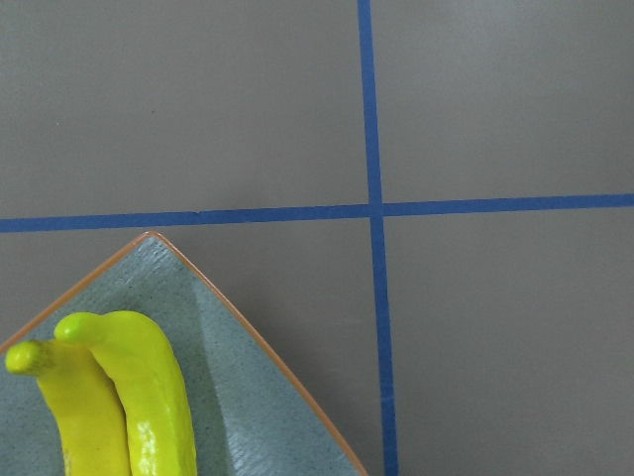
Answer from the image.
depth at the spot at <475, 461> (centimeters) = 33
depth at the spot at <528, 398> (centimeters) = 34
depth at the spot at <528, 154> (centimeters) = 36
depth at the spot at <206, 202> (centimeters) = 34
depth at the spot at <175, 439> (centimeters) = 27
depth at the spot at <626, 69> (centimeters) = 37
